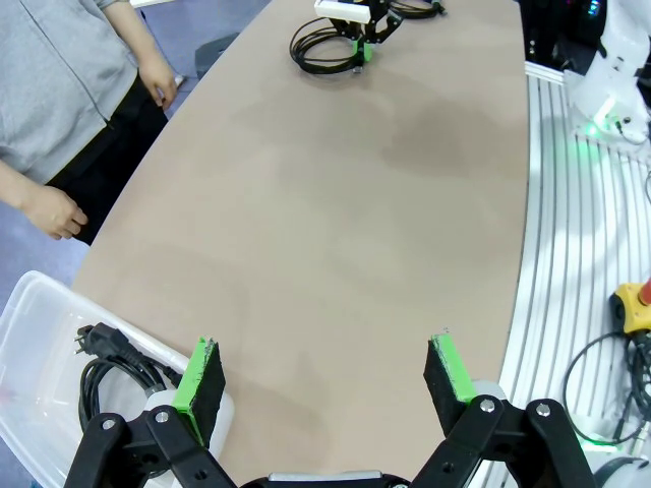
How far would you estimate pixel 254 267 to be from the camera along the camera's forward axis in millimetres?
452

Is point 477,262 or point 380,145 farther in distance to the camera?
point 380,145

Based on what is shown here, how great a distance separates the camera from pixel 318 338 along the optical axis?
0.40m

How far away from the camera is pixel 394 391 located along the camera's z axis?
14.46 inches

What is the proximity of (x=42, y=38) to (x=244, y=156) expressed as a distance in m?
0.46

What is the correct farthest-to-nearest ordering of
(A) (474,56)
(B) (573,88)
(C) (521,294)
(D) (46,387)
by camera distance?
1. (B) (573,88)
2. (A) (474,56)
3. (C) (521,294)
4. (D) (46,387)

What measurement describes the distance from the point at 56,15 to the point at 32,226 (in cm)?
195.9

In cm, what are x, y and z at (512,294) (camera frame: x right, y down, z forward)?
(22.1, 5.2, 39.5)

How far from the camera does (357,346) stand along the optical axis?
39.5 cm

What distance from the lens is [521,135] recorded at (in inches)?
19.42

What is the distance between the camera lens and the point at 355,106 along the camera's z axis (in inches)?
21.75

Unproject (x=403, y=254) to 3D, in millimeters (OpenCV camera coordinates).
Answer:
(94, 5, 435)

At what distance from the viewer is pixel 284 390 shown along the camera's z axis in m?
0.38

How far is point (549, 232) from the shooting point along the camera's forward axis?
1.885 ft

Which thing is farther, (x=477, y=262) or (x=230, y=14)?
(x=230, y=14)

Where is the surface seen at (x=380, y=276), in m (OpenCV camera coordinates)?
(0.065, 0.030, 0.427)

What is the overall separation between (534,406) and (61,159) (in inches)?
30.92

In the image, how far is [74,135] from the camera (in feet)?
1.90

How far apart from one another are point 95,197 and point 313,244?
0.55 m

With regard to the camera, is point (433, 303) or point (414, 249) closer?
point (433, 303)

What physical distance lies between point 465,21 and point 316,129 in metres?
0.45

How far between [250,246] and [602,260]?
1.984ft

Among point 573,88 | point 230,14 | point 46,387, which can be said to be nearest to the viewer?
point 46,387
